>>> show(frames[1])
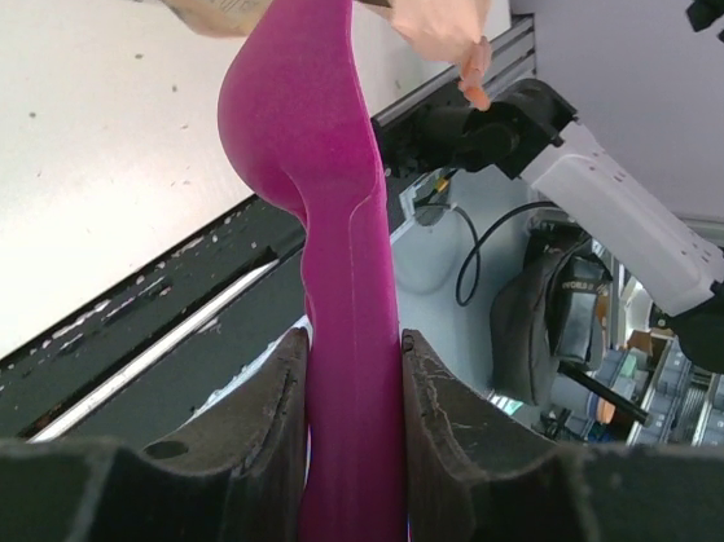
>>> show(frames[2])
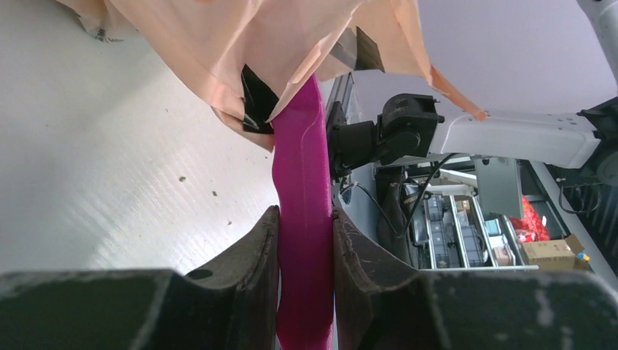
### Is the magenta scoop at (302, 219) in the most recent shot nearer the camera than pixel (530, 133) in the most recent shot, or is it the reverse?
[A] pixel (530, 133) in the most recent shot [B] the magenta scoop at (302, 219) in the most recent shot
B

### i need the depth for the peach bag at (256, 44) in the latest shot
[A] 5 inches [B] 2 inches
A

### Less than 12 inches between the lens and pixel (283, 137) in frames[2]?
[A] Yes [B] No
A

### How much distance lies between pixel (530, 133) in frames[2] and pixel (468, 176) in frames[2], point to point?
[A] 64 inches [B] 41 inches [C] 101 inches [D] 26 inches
B

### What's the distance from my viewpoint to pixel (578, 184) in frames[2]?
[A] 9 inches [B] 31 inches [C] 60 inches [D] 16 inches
D

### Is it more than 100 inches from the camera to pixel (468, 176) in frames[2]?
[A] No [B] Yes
A

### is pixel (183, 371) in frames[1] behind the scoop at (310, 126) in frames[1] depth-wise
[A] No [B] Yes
B

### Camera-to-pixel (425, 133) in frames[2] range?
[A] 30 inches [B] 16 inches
B

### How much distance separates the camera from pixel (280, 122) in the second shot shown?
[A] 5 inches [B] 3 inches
A

